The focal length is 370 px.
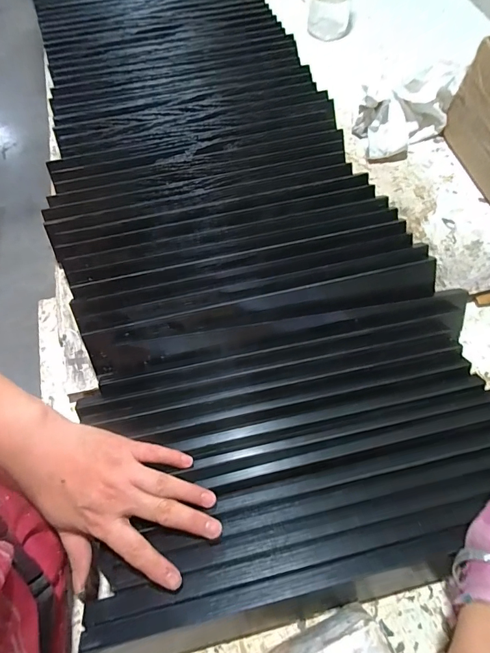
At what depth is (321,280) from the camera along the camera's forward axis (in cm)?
40.1

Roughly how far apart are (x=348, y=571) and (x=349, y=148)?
0.55 metres

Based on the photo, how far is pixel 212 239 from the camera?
428 millimetres

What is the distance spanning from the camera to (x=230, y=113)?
534 millimetres

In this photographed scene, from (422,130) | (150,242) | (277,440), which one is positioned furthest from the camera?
(422,130)

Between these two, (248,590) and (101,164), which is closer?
(248,590)

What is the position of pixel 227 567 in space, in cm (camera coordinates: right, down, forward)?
(-1.4, 19.4, 29.8)

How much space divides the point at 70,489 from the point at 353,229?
38.3 cm

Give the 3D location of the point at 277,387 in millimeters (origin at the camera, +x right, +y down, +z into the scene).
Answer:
(32, 61, 367)

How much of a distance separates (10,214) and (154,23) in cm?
143.8

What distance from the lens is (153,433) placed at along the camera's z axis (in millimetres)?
344

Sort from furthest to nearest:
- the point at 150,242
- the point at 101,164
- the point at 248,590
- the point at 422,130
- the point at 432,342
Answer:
the point at 422,130 → the point at 101,164 → the point at 150,242 → the point at 432,342 → the point at 248,590

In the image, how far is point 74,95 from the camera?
0.56m

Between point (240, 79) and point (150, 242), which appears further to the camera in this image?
point (240, 79)

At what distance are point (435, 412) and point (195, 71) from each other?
59.4cm

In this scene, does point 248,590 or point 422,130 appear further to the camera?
point 422,130

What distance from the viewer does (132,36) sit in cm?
61.4

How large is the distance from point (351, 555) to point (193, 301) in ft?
0.89

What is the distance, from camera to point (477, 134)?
1.700 ft

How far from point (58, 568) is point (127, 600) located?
61mm

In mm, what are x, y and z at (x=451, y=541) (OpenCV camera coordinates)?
(172, 178, 308)

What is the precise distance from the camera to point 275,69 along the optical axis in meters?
0.57

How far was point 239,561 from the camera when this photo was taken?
0.30m
